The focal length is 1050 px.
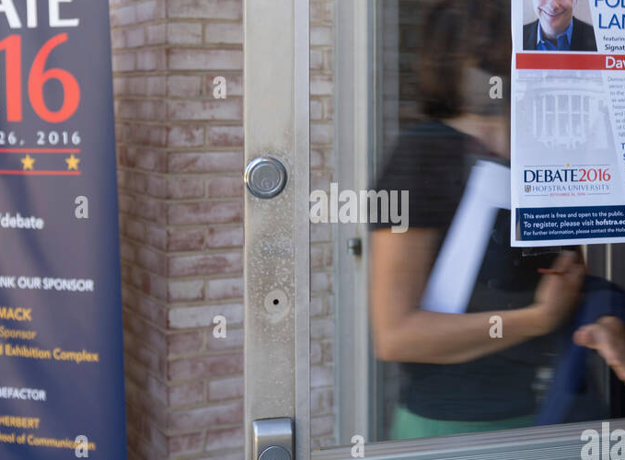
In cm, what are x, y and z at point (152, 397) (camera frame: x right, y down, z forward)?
(-49, 52, 324)

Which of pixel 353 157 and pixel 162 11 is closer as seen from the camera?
pixel 353 157

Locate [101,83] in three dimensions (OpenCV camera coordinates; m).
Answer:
(-0.58, -0.40, 2.92)

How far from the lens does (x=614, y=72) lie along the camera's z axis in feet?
5.04

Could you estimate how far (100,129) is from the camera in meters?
2.92

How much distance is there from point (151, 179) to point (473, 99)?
6.07ft

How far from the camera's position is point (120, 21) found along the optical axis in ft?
11.3

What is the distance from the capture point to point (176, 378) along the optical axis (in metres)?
3.10

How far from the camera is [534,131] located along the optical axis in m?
1.52

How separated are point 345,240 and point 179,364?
5.63ft

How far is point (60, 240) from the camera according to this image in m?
2.96

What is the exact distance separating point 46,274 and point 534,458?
1822 millimetres

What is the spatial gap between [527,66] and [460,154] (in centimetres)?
16

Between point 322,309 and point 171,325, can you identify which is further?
point 171,325

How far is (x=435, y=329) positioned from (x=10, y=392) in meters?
1.84

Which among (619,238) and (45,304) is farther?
(45,304)

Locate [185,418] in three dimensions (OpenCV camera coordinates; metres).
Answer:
(-0.38, 0.56, 3.11)

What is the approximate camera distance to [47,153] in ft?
9.71

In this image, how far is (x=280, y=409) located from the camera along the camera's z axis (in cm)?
142

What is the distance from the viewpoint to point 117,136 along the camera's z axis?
353cm

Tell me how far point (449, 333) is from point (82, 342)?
1.65 m
